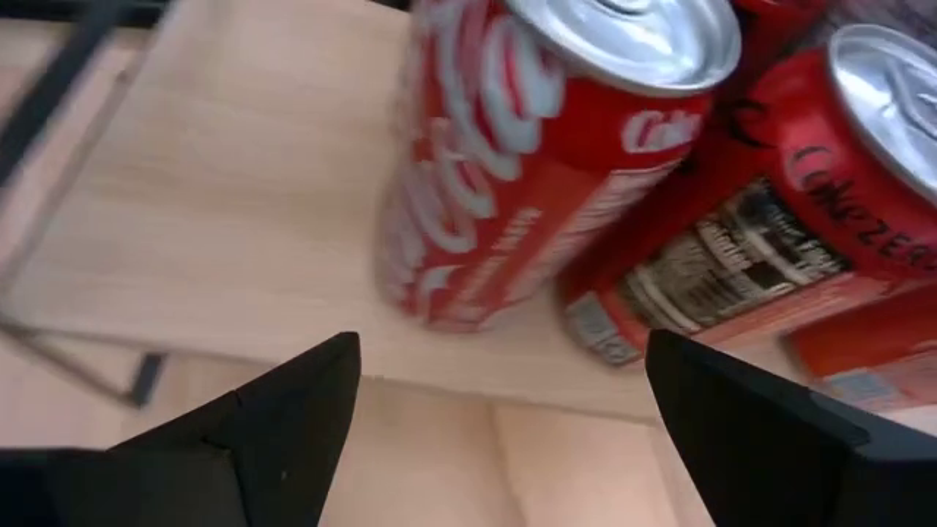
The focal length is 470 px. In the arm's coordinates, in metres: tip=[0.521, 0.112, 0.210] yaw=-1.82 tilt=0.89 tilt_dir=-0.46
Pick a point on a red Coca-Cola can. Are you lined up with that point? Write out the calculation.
Red Coca-Cola can: at (785, 232)
Spot straight below the gripper: (396, 456)
Error right in the picture ~ 0.061 m
Error up in the picture ~ 0.024 m
Picture right, in the arm's axes = (cos(yaw), sin(yaw)) = (cos(-1.82), sin(-1.82)) = (-0.247, -0.969)
Picture up, in the arm's axes = (-sin(yaw), cos(yaw)) = (0.969, -0.247)
Move = error right * picture right + error up * picture up = 0.061 * (-0.247, -0.969) + 0.024 * (0.969, -0.247) = (0.008, -0.065) m
Goal = tip + move = (0.521, 0.112) + (0.008, -0.065) = (0.529, 0.047) m
Distance to move = sqrt(0.008**2 + (-0.065)**2) = 0.065 m
Lined up (within 0.02 m)? 0.065 >= 0.02, so no
